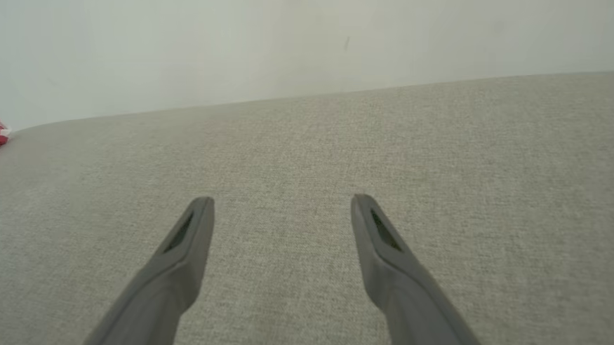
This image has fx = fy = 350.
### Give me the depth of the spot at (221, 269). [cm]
About 16.0 centimetres

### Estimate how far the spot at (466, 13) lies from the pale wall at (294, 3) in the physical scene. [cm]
About 21.2 centimetres

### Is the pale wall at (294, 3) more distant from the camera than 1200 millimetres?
Nope

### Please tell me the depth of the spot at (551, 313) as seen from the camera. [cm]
About 11.6 centimetres

